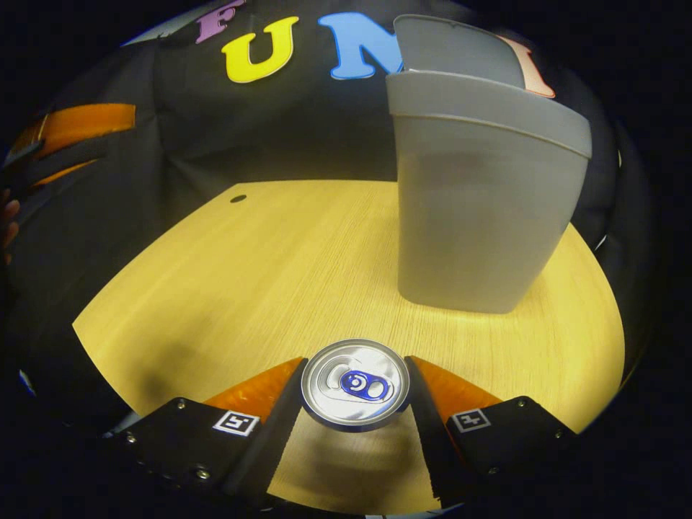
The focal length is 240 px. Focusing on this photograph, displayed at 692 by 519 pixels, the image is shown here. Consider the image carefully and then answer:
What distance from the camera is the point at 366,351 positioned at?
130 millimetres

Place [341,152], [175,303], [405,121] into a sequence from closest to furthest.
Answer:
1. [405,121]
2. [175,303]
3. [341,152]

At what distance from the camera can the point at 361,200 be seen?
1.723 ft

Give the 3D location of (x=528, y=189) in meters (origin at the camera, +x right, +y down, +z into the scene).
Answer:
(0.145, -0.065, 0.132)

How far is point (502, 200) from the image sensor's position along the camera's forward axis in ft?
0.491

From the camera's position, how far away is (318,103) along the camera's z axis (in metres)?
0.469

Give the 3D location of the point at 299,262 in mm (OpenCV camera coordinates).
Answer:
(-77, 5, 377)

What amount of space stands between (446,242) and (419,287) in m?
0.080

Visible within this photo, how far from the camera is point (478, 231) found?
7.05 inches

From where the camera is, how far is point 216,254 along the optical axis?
423 millimetres

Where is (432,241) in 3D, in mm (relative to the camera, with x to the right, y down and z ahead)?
(82, -19, 207)

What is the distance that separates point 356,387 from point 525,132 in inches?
8.89

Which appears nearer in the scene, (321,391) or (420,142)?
(321,391)

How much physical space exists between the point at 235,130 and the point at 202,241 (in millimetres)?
424

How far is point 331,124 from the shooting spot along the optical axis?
51.1cm

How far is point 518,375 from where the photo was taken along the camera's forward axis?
6.94 inches

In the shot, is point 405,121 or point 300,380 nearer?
point 300,380

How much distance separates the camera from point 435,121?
12.8cm

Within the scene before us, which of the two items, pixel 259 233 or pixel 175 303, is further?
pixel 259 233

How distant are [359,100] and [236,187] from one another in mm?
531

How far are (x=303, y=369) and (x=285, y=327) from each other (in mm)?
158

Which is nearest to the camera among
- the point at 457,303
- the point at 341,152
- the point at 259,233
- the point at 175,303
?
the point at 457,303

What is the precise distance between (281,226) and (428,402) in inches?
17.79
